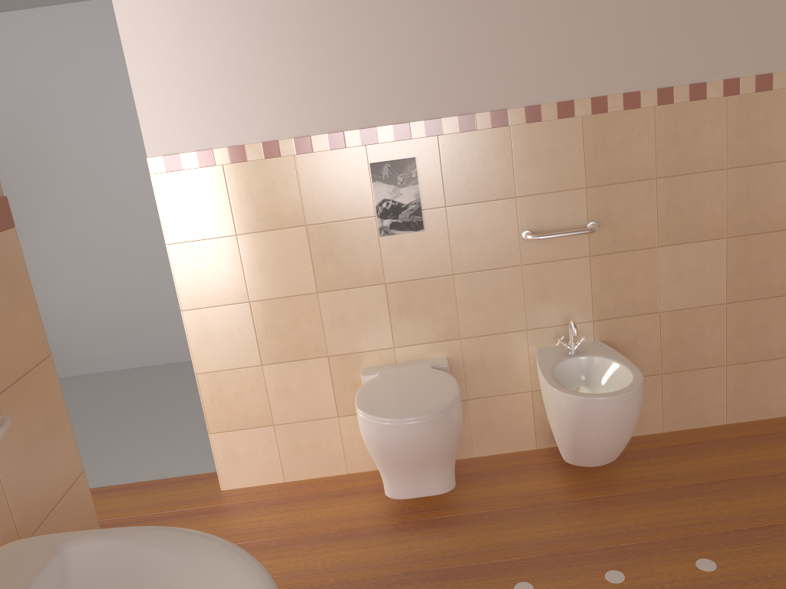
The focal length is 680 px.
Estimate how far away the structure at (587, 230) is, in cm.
257.3
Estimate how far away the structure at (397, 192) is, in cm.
255.9
